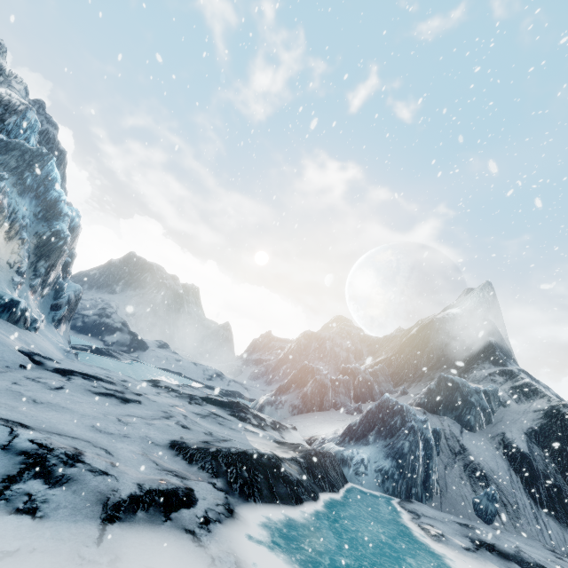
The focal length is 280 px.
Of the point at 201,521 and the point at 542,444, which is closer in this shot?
the point at 201,521

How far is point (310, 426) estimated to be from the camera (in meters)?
27.5

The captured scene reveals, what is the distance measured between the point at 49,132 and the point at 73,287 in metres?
21.7

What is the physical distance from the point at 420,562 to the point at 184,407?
46.8 ft

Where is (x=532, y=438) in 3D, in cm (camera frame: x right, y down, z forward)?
(2002, 1250, 2292)

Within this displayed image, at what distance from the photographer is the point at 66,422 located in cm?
959

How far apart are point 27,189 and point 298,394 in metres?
32.0

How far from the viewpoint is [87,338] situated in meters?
47.7

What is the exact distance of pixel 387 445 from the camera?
2045 centimetres

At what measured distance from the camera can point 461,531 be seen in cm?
1370

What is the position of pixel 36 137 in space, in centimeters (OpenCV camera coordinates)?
(-2355, -1400, 2706)

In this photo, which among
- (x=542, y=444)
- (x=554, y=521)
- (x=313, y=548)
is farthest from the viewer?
(x=542, y=444)

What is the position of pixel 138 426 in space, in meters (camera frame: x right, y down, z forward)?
(-5.89, 5.78, 11.52)

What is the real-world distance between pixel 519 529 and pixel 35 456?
24.3 meters

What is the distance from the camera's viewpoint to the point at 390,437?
21.2 m

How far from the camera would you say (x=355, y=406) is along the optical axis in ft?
106

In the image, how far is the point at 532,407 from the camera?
27.0m

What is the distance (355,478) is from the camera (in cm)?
1711

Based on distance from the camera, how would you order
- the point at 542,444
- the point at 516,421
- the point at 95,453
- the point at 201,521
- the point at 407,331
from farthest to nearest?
the point at 407,331, the point at 516,421, the point at 542,444, the point at 95,453, the point at 201,521

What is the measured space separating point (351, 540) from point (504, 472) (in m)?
17.5

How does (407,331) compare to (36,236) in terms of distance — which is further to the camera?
(407,331)

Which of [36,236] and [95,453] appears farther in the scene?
[36,236]

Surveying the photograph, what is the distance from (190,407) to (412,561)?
46.7ft
